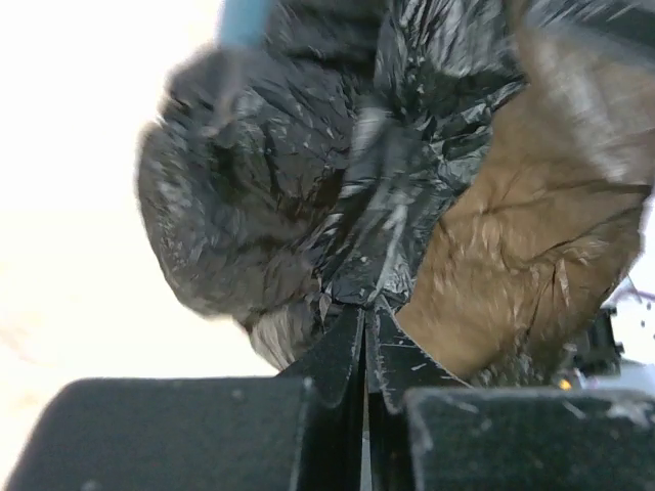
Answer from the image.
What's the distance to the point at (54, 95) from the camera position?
49 cm
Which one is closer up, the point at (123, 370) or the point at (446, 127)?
the point at (446, 127)
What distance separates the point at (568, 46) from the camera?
18 cm
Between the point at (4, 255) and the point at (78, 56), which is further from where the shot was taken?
the point at (78, 56)
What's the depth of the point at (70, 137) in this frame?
48 cm
